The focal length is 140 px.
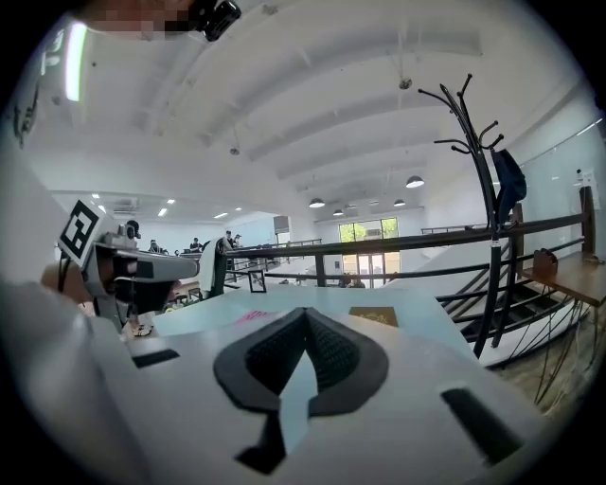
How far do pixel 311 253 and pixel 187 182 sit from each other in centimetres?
339.2

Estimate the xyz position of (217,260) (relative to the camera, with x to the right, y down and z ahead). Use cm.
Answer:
(-77.4, 19.7, 113.3)

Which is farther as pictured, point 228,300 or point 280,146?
point 280,146

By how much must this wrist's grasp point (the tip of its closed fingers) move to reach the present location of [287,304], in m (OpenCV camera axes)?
(-0.085, 0.290, 0.582)

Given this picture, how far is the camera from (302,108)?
2420 mm

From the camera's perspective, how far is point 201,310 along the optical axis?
62.0 centimetres

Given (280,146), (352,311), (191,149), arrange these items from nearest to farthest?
1. (352,311)
2. (191,149)
3. (280,146)

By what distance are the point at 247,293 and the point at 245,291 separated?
0.057 metres

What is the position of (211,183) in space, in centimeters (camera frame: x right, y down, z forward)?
(-235.1, -136.7, 308.5)

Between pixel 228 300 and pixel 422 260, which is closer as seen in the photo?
pixel 228 300

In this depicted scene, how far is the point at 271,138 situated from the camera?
3293mm

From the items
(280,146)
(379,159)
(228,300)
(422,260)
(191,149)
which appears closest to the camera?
(228,300)

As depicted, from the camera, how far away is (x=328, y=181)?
217.09 inches

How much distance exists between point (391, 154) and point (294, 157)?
3154 mm

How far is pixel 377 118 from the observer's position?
8.443 feet

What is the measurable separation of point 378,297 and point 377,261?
7.111m

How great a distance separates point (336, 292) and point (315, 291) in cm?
13.1

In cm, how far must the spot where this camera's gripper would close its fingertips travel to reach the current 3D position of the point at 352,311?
46.7

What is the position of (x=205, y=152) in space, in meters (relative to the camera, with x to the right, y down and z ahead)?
(-2.481, -2.119, 2.833)

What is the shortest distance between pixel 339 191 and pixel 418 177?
3.639 meters

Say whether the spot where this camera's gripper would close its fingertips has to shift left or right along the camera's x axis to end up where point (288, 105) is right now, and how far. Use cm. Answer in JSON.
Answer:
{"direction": "left", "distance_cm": 34.0}

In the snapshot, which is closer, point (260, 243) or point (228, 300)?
point (228, 300)

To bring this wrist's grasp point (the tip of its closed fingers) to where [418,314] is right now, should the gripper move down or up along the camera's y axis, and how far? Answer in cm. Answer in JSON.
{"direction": "down", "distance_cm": 23.4}

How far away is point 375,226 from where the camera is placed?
21.181 feet

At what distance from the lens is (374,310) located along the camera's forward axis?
450 mm

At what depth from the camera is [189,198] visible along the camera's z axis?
2662 mm

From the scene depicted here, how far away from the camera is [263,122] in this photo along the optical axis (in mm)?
2675
